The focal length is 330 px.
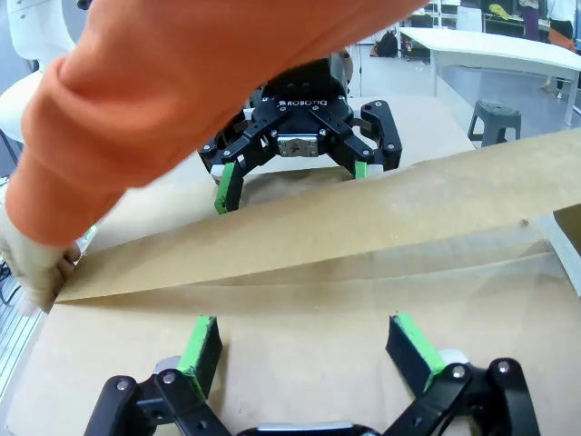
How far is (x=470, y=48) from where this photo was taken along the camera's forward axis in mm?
990

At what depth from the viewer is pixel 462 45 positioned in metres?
1.024

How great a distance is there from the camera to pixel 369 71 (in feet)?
11.391

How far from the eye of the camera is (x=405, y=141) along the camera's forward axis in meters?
0.499

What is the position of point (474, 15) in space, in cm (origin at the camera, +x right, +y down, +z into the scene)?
(204.4, -233.3, 273.5)

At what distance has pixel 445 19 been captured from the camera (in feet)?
9.476

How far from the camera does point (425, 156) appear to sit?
1.495 feet

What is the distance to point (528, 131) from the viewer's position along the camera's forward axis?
1.949 metres

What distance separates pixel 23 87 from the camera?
0.412 meters

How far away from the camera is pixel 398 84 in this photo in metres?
3.041

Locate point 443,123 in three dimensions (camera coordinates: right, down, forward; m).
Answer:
(0.278, -0.186, 0.539)
